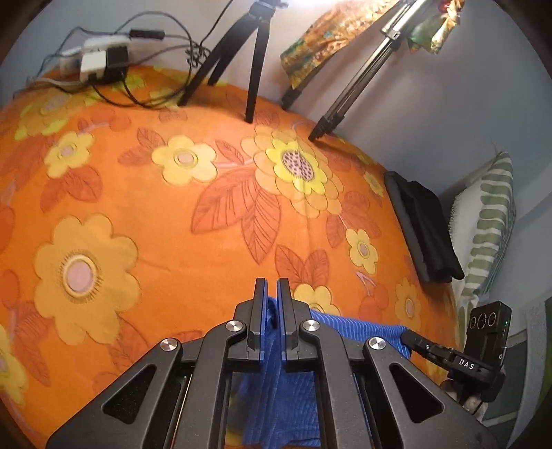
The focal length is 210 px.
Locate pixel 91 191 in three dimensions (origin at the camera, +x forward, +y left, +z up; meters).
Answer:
(0.138, 0.165, 0.034)

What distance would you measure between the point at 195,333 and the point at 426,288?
17.03 inches

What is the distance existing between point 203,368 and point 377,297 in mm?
257

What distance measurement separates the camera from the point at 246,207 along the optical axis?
21.4 centimetres

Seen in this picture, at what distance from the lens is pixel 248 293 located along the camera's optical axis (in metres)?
0.172

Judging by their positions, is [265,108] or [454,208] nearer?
[265,108]

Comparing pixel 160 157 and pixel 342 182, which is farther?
pixel 342 182

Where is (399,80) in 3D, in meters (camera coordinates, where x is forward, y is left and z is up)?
(0.300, -0.265, 0.309)

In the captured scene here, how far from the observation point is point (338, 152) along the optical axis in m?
0.392

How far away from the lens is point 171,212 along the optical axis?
0.171 meters

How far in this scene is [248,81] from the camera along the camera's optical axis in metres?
0.333

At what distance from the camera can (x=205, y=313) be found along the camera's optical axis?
0.481ft

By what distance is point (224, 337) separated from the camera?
72 mm

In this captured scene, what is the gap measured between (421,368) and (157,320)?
0.385 m

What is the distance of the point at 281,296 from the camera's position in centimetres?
10.2

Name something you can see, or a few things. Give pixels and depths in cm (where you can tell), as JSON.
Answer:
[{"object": "folded black garment", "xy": [424, 227], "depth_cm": 34.5}, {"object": "orange flowered bedspread", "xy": [206, 213], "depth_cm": 18.8}, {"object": "light stand", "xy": [359, 79], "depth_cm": 25.2}, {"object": "striped pillow", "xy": [490, 224]}, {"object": "blue pinstriped pants", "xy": [348, 328]}]

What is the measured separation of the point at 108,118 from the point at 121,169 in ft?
0.323

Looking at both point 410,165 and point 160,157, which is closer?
point 160,157
